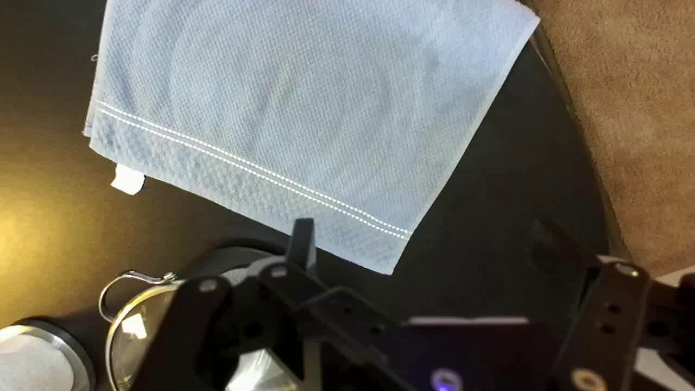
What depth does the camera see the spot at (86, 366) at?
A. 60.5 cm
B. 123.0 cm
A.
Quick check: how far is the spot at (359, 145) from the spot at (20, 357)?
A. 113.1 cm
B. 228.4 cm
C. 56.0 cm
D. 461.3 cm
C.
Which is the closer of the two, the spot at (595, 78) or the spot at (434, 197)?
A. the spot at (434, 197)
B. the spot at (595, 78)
A.
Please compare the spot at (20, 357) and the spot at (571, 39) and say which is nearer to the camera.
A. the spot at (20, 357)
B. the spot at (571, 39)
A.
